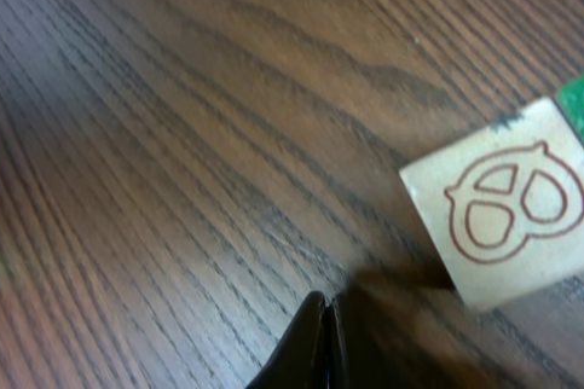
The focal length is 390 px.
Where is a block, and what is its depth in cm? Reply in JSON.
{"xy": [525, 219], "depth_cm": 6.8}
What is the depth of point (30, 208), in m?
0.14
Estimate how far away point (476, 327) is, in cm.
9.4
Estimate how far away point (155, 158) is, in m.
0.13
